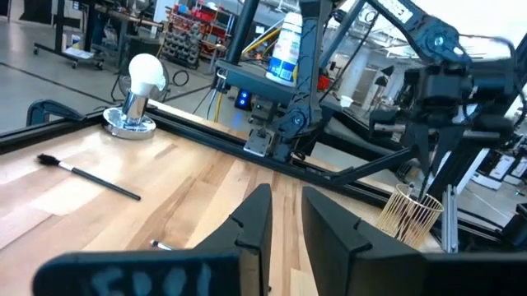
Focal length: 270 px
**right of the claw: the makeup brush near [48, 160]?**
no

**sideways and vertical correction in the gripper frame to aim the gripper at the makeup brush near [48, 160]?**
left 307 mm, down 80 mm

